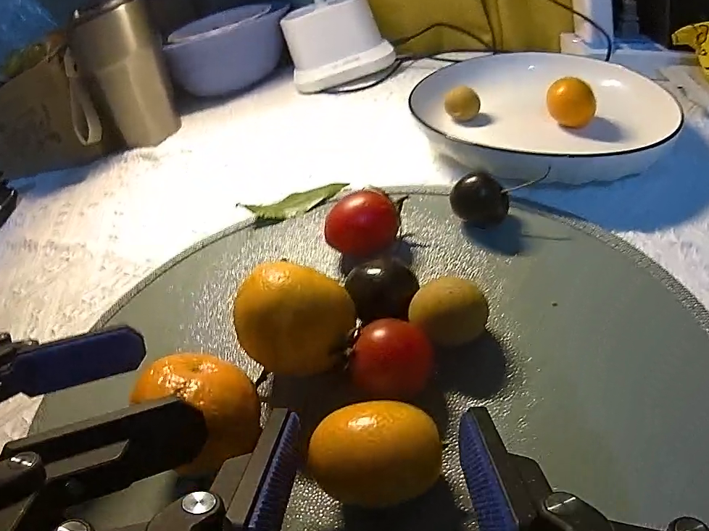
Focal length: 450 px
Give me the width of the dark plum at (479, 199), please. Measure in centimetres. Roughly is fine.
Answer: roughly 3 centimetres
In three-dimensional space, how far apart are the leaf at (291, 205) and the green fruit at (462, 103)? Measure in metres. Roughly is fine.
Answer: I'd say 0.13 metres.
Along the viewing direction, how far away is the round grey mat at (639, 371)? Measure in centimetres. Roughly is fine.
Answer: Maybe 14 centimetres.
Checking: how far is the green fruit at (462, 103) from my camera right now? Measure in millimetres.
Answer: About 269 millimetres.
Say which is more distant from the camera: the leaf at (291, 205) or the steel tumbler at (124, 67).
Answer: The steel tumbler is deeper.
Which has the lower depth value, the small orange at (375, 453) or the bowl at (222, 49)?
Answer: The small orange, I think.
